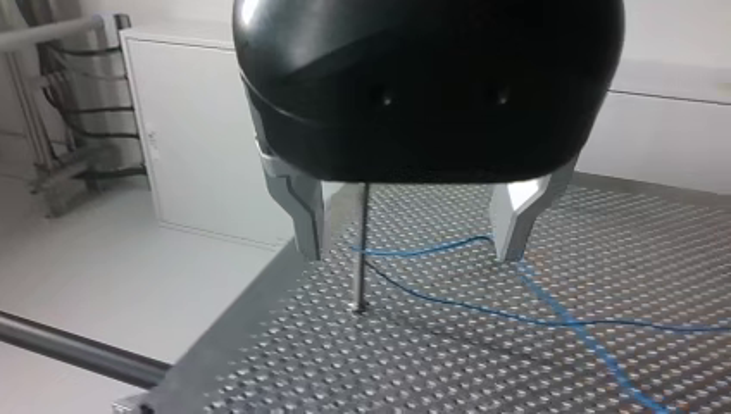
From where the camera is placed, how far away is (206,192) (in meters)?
1.836

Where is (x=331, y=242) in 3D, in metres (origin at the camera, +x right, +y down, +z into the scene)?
(-0.052, 0.025, 0.690)

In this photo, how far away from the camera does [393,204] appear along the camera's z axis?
2.586 ft

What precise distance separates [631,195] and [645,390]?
0.430 metres

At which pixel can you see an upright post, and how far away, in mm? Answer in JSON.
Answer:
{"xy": [362, 250], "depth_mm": 534}

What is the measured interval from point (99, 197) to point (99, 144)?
8.58 inches

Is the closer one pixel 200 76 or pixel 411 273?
pixel 411 273

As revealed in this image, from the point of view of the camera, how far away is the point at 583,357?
52.4 cm

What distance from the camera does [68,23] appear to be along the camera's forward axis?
5.848 feet

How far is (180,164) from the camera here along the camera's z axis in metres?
1.814

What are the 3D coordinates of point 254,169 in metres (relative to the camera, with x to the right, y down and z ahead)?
(-0.384, -0.175, 1.716)

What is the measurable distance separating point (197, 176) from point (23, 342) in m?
1.306

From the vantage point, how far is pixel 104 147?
2.146m

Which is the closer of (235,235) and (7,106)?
(235,235)

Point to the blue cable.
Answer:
[571, 323]

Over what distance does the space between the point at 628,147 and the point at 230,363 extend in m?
1.133

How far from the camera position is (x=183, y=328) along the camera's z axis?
152.6cm

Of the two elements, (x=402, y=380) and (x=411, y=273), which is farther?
(x=411, y=273)

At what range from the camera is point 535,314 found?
579mm
